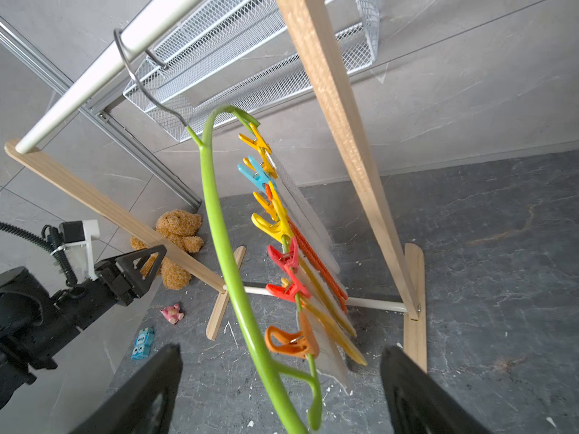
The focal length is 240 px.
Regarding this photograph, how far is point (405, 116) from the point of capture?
0.48 metres

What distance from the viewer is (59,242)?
326mm

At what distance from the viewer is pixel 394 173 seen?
1.855 ft

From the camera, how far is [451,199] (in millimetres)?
471

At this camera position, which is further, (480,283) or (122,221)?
(122,221)

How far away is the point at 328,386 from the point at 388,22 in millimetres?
541

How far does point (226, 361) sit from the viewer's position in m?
0.52

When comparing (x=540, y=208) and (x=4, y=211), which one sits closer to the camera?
(x=540, y=208)

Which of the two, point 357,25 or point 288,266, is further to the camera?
point 357,25

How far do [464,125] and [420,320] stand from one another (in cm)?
34.1

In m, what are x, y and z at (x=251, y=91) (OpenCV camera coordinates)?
(-0.073, -0.221, 0.459)

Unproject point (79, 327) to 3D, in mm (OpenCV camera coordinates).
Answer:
(-295, 145, 333)

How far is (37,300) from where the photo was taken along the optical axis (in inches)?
11.62

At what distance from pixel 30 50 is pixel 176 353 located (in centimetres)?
87.9

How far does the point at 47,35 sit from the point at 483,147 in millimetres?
969

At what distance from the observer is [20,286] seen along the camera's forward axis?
28.3 cm

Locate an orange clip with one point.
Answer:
[289, 341]

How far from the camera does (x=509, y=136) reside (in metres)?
0.45
